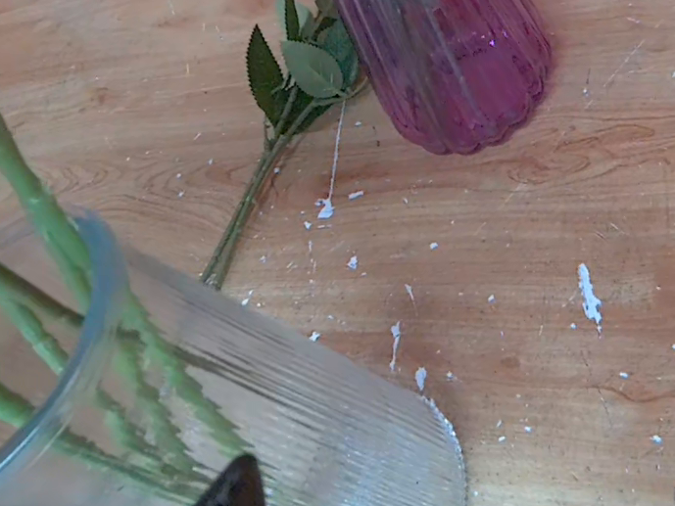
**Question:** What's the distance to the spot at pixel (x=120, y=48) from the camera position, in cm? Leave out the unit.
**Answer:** 64.2

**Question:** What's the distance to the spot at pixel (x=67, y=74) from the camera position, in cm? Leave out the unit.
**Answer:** 66.6

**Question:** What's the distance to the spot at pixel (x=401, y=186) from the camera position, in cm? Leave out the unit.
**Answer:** 39.7

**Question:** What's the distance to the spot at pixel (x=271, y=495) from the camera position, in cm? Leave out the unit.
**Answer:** 22.0

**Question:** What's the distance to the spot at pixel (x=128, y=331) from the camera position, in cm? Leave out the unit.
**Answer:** 17.2

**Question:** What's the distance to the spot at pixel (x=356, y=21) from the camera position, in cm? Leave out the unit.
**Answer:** 32.6

